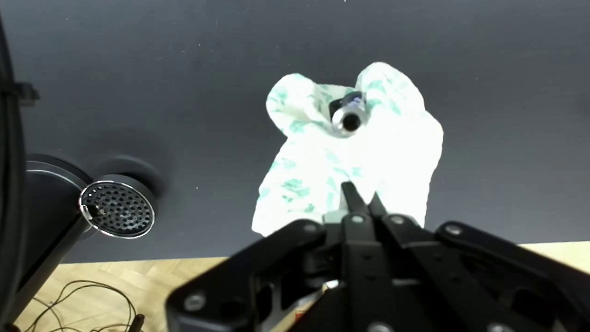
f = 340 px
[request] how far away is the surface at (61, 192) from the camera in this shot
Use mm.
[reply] ~427mm.
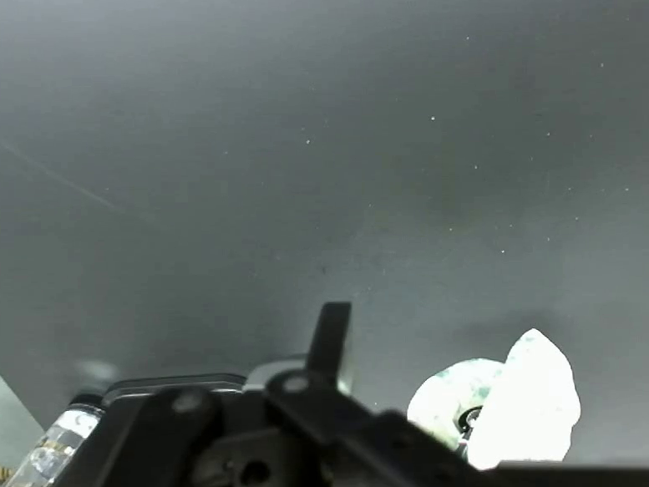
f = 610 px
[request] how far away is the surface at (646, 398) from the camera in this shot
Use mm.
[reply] ~647mm.
